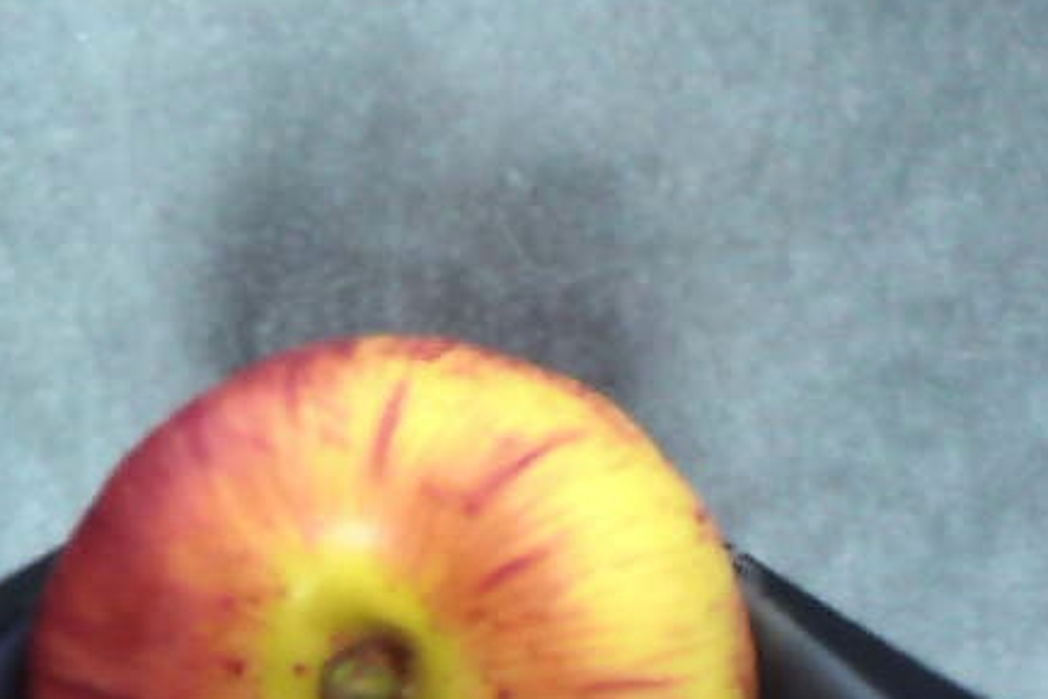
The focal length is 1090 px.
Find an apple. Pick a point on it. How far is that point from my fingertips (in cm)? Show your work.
Where the fingertips would meet: pixel (429, 618), depth ≈ 12.3 cm
Apple: pixel (398, 601), depth ≈ 9.3 cm
Forward = object depth - fingertip depth = 9.3 - 12.3 = -3.0 cm
Right of the fingertips ≈ -0.3 cm
Down from the fingertips ≈ -0.9 cm
Straight-line distance = sqrt(forward^2 + right^2 + down^2) = sqrt((-3.0)^2 + (-0.3)^2 + (-0.9)^2) = 3.1 cm
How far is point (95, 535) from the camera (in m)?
0.101
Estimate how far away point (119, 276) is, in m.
0.167
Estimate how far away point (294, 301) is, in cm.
16.3
